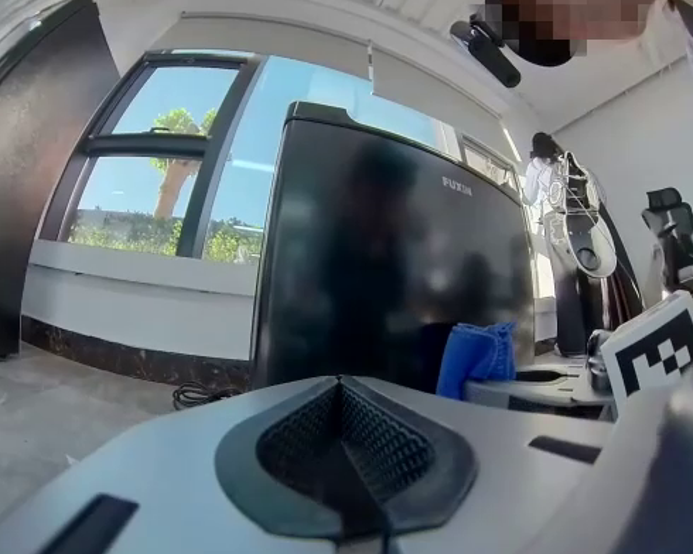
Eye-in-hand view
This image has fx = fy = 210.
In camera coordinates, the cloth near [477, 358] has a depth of 172 mm.
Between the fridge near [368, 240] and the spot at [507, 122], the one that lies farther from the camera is the spot at [507, 122].
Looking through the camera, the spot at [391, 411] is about 77 mm away.
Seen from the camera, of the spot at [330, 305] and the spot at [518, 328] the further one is the spot at [518, 328].
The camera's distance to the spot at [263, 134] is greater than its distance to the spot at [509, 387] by 948 mm.
